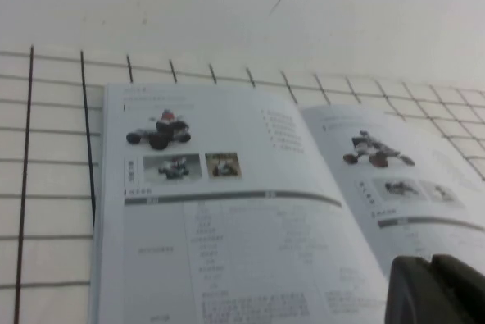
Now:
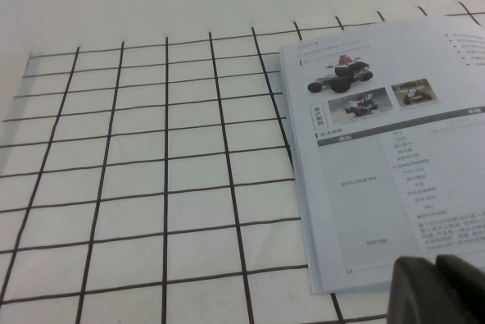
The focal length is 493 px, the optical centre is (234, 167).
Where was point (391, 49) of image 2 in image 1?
[211, 114]
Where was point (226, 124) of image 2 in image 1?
[29, 161]
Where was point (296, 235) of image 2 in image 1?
[81, 303]
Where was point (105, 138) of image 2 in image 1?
out of view
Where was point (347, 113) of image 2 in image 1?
[159, 174]
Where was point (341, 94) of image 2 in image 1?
[157, 152]
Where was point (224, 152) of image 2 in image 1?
[19, 195]
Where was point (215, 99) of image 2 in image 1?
[23, 129]
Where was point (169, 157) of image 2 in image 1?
out of view
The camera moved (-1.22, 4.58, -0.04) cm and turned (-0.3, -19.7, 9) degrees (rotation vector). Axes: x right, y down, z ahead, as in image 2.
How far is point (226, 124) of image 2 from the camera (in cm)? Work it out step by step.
In image 1: (29, 161)
Lens distortion: small
Corrected for the turn = (29, 161) rotated by (0.3, 19.7, -9) degrees = (210, 176)
Shift in y = 176 - 124 = 52 px
Pixels from centre = 176 - 167 = 9 px
Depth = (focal length * move down - pixels from centre * move ahead) / shift = (493 * 4.58 - 9 * (-0.04)) / 52 = (2257.94 - (-0.36)) / 52 = 2258.3 / 52 = 43.4 cm
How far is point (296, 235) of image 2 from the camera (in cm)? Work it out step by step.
In image 1: (81, 303)
Lens distortion: small
Corrected for the turn = (81, 303) rotated by (0.3, 19.7, -9) degrees = (276, 304)
Shift in y = 304 - 235 = 69 px
Pixels from centre = 304 - 167 = 137 px
Depth = (focal length * move down - pixels from centre * move ahead) / shift = (493 * 4.58 - 137 * (-0.04)) / 69 = (2257.94 - (-5.48)) / 69 = 2263.42 / 69 = 32.8 cm
